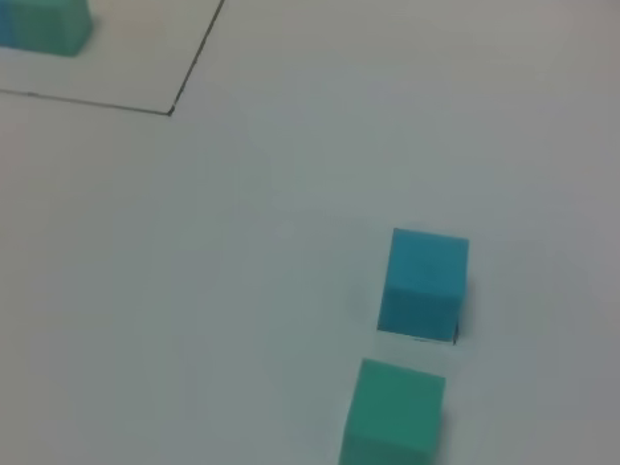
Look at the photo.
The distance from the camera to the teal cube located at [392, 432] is 34.4 cm.
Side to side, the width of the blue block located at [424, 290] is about 3.8 cm.
